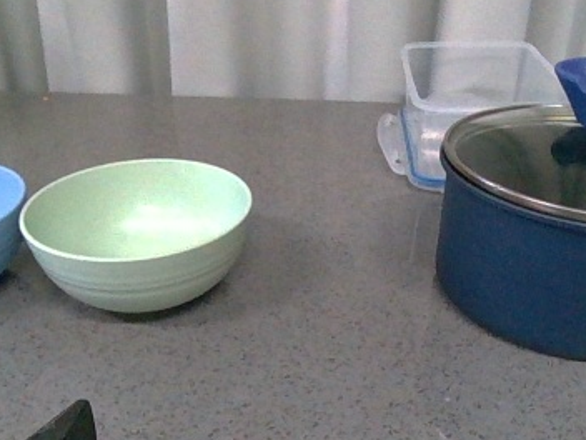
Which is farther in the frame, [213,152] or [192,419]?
[213,152]

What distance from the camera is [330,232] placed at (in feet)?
1.58

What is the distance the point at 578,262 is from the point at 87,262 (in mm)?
243

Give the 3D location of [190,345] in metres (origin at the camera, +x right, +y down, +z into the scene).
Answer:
(-0.056, 0.069, 0.361)

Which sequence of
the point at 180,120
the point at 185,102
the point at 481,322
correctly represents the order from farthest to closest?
1. the point at 185,102
2. the point at 180,120
3. the point at 481,322

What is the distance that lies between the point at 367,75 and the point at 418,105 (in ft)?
0.79

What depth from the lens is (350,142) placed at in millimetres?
640

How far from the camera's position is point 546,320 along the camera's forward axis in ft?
1.12

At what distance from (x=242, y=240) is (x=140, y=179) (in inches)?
4.30

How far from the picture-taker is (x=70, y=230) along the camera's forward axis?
1.368ft

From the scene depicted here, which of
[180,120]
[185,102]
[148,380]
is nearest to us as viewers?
[148,380]

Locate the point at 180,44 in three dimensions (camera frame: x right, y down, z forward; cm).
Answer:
(-12.6, -19.6, 76.1)

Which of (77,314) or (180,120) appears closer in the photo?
(77,314)

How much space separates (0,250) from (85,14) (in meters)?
0.43

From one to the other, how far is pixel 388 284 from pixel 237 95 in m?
0.43

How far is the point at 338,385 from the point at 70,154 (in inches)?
15.80

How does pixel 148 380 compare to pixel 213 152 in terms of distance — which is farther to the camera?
pixel 213 152

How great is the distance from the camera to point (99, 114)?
0.72m

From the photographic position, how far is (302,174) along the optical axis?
57.7 centimetres

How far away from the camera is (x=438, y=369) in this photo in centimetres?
34.2

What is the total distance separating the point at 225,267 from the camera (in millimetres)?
382

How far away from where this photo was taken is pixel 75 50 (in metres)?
0.76

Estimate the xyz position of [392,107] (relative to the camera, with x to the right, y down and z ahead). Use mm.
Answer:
(109, -123, 738)
